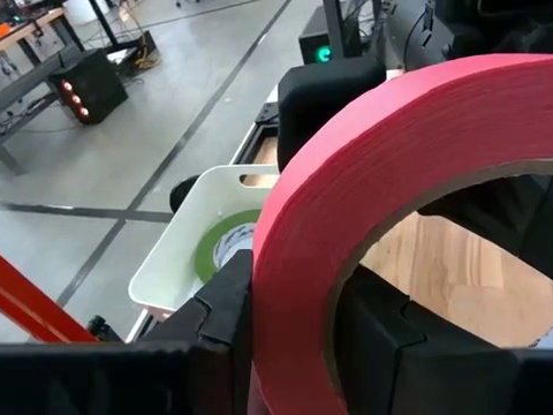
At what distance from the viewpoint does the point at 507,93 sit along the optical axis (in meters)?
0.066

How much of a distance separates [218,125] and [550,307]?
8.026 ft

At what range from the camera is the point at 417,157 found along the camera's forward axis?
70 mm

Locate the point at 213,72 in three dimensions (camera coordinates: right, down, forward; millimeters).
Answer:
(-562, -1203, 3294)

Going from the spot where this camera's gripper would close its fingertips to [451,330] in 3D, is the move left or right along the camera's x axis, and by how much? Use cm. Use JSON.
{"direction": "right", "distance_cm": 2.6}

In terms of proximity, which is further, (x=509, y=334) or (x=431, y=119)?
(x=509, y=334)

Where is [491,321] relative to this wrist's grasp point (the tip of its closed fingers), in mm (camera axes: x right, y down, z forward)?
(180, 78, 218)

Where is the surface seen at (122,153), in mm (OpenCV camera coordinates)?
(-1127, -392, 2670)

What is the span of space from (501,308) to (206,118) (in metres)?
2.594

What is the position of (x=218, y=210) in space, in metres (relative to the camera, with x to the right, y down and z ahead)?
(-0.073, 0.004, 0.464)

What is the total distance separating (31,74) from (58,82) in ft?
1.049

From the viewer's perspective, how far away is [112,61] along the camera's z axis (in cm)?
342.2

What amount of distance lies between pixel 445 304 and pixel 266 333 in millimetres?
314

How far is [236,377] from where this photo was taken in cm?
6.8

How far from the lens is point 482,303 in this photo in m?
0.341

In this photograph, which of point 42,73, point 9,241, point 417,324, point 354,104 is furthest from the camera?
point 42,73

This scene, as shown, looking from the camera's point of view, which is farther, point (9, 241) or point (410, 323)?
point (9, 241)

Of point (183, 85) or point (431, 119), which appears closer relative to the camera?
point (431, 119)

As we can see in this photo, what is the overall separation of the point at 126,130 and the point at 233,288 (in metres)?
3.154

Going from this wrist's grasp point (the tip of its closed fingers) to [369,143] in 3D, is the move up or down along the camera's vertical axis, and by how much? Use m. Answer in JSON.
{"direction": "up", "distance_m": 0.032}

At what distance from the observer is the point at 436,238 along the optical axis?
1.329 feet

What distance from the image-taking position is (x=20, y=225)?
2366 mm

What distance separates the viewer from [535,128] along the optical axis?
6.9 centimetres

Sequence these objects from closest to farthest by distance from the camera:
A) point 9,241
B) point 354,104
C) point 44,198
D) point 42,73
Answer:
point 354,104
point 9,241
point 44,198
point 42,73

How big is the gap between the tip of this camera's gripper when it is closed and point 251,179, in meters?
0.386

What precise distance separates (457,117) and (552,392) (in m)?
0.046

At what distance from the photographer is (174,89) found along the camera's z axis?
3259mm
